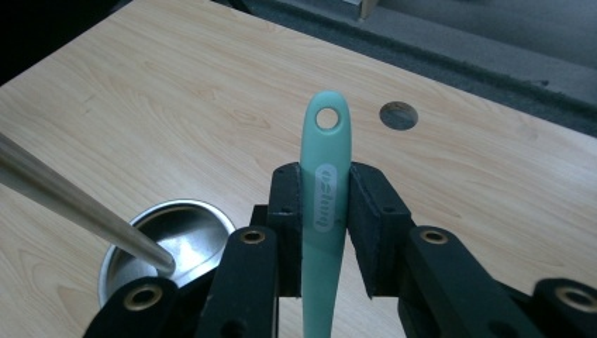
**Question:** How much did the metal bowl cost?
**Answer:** I can't tell what the metal bowl cost from the photo.

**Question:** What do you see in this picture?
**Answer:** My black gripper is holding a teal utensil by its handle above a light wooden table, with a shiny metal container and a metal rod to the left.

**Question:** quick check: the teal spatula near 324,183 or the spot at pixel 264,158 closer to cam?
**Answer:** the teal spatula near 324,183

**Question:** Distance to the spot at pixel 487,90 exceeds distance to the spot at pixel 109,168 by how much?
**Answer:** 83.9 centimeters

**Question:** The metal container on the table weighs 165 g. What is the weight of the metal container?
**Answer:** 165 g

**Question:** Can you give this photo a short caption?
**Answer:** Gripper holding a teal handle

